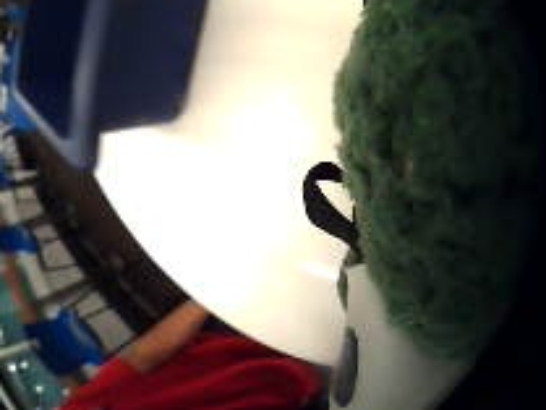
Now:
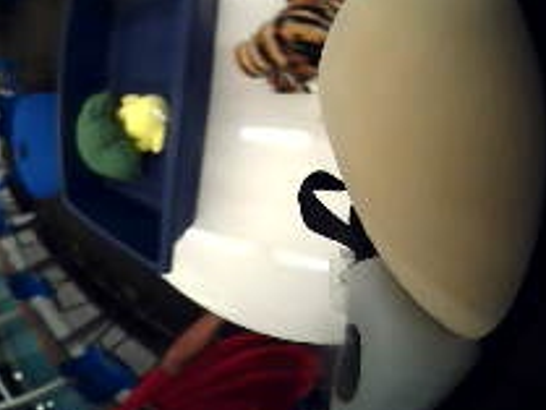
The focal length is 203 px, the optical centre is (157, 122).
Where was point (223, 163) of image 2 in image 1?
[257, 19]
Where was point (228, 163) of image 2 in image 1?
[266, 18]
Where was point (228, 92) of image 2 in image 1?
out of view
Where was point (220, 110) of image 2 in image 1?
out of view
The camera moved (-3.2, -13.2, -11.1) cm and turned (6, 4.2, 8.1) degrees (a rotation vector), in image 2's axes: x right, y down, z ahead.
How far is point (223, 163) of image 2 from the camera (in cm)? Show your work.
Match in image 1: (257, 19)
Lens distortion: too large to triangulate
Depth ≈ 26.6 cm
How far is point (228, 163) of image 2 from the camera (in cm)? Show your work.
Match in image 1: (266, 18)
Lens distortion: too large to triangulate
Depth ≈ 26.1 cm
